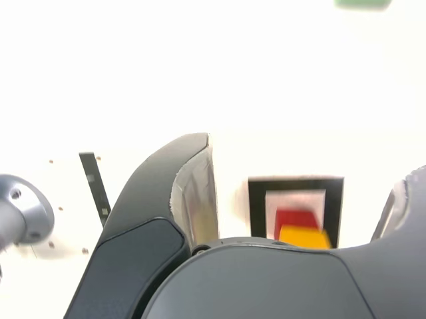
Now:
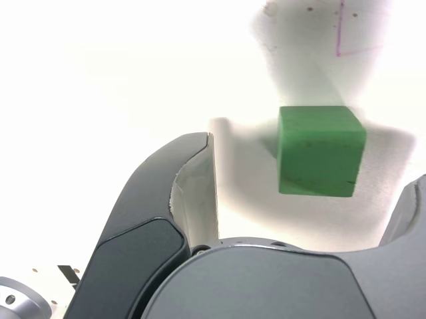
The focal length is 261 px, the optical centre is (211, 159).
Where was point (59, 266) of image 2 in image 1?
[80, 153]
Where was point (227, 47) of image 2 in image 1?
out of view
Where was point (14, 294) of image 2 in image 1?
[21, 188]
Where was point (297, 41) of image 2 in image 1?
out of view
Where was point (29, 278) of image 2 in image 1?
[41, 173]
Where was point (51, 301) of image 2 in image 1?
[58, 207]
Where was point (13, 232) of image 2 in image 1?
[40, 108]
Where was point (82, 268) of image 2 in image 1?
[106, 154]
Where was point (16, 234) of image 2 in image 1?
[43, 111]
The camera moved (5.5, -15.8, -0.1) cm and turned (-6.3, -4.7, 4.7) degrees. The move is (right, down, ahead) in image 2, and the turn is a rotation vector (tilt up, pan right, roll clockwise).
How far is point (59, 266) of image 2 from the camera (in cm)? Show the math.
In image 1: (80, 153)
Lens distortion: small
Without the rotation = (80, 153) rotated by (6.3, 4.7, -4.7) degrees = (104, 134)
Disparity in y = 134 - 266 = -132 px
Pixels from centre = 134 - 159 = -25 px
Depth = (focal length * move down - pixels from centre * move ahead) / disparity = (261 * (-15.8) - (-25) * (-0.1)) / (-132) = (-4123.8 - 2.5) / (-132) = -4126.3 / (-132) = 31.3 cm
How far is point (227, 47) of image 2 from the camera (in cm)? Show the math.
In image 1: out of view, so can't triangulate
Depth by eye ≈ 15.0 cm
